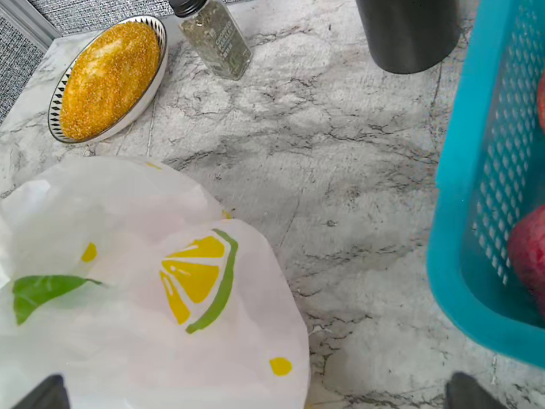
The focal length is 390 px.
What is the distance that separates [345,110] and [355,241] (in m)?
0.128

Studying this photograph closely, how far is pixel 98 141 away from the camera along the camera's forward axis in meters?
0.534

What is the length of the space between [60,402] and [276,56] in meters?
0.420

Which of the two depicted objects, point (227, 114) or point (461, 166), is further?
point (227, 114)

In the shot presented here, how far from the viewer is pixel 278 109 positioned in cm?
41.6

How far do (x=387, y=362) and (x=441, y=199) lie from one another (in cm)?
12.9

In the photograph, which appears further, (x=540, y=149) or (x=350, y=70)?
(x=350, y=70)

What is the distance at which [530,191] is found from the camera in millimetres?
267

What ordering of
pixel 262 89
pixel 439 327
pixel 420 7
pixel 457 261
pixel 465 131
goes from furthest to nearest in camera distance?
pixel 262 89
pixel 420 7
pixel 439 327
pixel 465 131
pixel 457 261

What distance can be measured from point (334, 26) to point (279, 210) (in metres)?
0.215

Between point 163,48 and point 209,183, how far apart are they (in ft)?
0.711

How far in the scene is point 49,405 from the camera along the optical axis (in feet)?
0.289

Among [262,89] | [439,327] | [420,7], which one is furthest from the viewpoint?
[262,89]

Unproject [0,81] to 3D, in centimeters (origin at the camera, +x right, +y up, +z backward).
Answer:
(-53.5, 22.6, -72.3)

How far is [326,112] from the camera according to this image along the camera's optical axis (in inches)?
15.19

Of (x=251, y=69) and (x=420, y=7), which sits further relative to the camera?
(x=251, y=69)

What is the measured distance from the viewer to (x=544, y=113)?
0.249 metres

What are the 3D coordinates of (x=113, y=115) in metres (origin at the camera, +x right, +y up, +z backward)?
(-0.204, 0.107, -0.480)

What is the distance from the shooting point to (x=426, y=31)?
31.7 cm

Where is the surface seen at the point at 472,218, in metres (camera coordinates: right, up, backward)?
(0.095, -0.006, -0.189)

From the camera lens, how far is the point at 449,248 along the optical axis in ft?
0.588

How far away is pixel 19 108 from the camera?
2.259 feet

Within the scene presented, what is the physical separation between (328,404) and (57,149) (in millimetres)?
512
